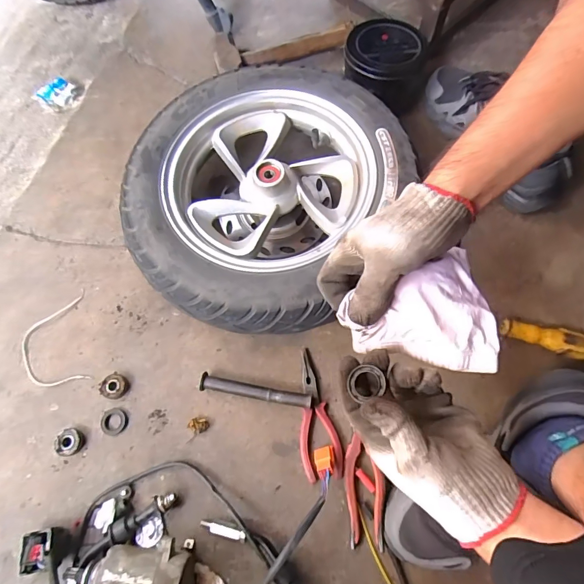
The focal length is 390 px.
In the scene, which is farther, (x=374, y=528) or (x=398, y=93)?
(x=398, y=93)

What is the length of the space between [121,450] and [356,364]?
0.346 meters

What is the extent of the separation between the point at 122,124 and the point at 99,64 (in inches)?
7.82

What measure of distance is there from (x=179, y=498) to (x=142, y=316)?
239 millimetres

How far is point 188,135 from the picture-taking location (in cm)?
52.9

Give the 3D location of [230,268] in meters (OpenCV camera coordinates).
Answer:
(-0.072, -0.028, 0.461)

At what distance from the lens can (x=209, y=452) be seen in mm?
496

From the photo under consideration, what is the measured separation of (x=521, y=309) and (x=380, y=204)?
248 mm

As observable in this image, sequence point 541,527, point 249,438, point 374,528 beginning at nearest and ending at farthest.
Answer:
point 541,527 < point 374,528 < point 249,438

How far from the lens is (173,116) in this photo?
1.757 ft

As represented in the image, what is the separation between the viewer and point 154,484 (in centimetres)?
48.8

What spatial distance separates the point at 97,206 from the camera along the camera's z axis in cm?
63.5

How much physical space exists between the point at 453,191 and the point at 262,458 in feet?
1.241

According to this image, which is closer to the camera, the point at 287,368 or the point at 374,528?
the point at 374,528

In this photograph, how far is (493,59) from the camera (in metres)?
0.701

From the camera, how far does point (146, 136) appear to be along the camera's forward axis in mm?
531

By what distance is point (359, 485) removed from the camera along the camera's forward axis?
0.475 meters

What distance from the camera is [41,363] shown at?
1.791 feet

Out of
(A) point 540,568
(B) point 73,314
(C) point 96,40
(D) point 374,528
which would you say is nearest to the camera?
(A) point 540,568

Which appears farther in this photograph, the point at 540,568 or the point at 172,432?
the point at 172,432

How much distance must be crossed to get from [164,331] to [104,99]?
463 millimetres

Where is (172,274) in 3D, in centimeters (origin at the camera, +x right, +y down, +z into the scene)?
(-13.8, -2.1, 45.8)

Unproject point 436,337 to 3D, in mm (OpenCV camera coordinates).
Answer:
(117, 36, 317)
